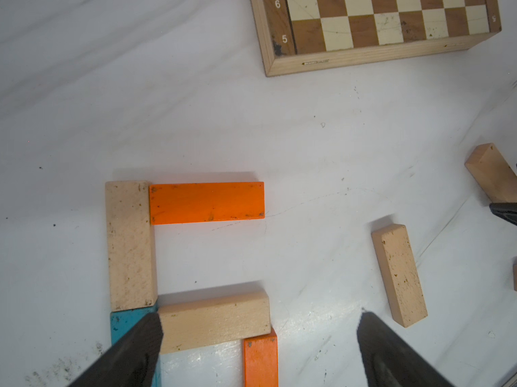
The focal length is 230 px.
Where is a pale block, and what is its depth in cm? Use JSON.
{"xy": [131, 244], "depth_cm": 16.9}
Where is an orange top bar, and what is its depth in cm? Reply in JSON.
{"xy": [183, 202], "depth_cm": 17.7}
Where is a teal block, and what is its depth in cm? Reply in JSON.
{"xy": [125, 319], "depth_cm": 16.7}
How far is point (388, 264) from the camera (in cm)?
21.5
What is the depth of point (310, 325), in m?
0.213
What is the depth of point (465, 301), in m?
0.251
